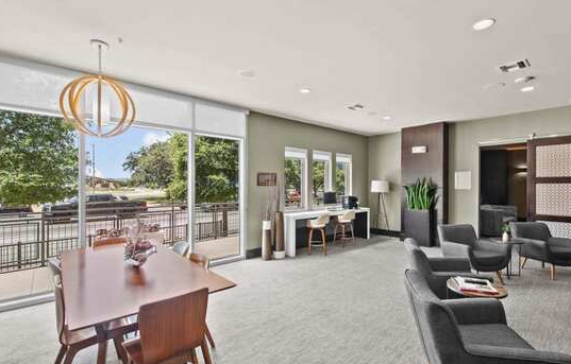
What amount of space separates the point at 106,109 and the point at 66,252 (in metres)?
1.55

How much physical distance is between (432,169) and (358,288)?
415 cm

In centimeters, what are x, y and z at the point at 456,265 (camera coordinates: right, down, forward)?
(189, 93, 313)

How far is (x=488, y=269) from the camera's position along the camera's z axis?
3.95 metres

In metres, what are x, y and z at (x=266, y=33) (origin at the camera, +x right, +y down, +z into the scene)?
(-0.17, -1.42, 2.84)

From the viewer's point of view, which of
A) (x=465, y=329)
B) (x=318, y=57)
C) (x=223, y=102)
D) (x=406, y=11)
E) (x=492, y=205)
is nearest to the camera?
(x=465, y=329)

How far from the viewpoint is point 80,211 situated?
3.99m

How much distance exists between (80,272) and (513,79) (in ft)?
17.7

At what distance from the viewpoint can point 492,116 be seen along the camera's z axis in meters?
6.04

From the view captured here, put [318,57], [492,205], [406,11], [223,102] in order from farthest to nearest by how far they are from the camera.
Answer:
[492,205]
[223,102]
[318,57]
[406,11]

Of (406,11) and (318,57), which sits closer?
(406,11)

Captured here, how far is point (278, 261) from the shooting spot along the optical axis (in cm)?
556

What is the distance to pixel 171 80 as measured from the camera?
13.8ft

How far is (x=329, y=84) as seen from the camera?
4254 millimetres

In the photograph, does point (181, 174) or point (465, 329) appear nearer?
point (465, 329)

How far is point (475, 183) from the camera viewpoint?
20.9 feet

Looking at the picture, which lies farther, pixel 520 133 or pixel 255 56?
pixel 520 133

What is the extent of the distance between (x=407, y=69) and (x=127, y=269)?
373cm

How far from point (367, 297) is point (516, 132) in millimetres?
4934

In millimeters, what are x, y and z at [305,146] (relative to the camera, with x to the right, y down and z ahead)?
(497, -826, 6960)

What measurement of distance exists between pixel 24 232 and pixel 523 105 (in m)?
8.15

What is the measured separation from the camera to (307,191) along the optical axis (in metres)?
7.13

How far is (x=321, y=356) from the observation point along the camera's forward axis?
2458 millimetres
